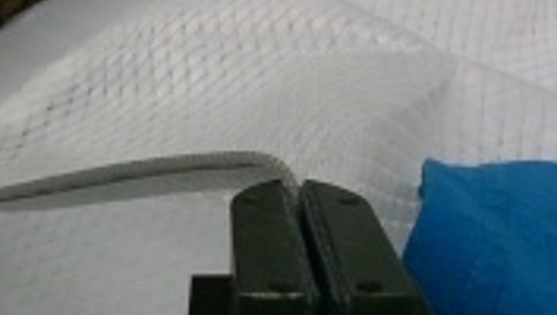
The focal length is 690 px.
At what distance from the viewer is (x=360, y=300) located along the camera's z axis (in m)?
0.08

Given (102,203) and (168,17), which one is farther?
(168,17)

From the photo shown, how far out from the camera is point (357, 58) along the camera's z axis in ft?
0.86

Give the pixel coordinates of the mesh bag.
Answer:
(388, 39)

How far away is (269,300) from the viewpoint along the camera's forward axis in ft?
0.26

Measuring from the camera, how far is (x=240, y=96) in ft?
0.80

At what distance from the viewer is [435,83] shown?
0.25 m

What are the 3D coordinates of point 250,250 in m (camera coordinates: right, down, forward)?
(-0.004, 0.012, 0.090)

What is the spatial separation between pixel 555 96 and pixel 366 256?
0.19 metres

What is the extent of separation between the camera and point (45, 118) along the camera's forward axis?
232 millimetres

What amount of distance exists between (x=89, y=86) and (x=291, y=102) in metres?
0.07

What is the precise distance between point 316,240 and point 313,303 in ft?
0.05

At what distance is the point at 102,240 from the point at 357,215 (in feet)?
0.37

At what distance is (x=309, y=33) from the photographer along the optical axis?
274mm

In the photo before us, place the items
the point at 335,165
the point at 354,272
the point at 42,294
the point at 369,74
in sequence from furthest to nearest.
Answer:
the point at 369,74 → the point at 335,165 → the point at 42,294 → the point at 354,272

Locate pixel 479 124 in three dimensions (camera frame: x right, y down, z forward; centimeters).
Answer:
(6.9, -1.1, 24.0)

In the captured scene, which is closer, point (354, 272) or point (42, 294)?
point (354, 272)

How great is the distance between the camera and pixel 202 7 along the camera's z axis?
0.28 m
